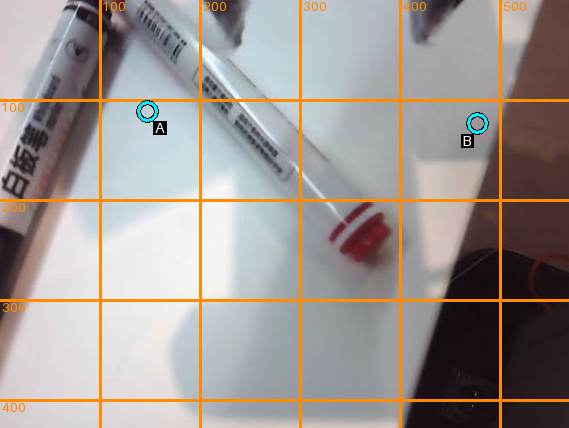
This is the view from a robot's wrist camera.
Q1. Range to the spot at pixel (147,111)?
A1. 15.1 centimeters

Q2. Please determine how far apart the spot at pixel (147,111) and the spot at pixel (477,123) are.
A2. 10.9 centimeters

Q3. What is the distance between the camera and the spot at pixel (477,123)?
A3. 14.0 centimeters

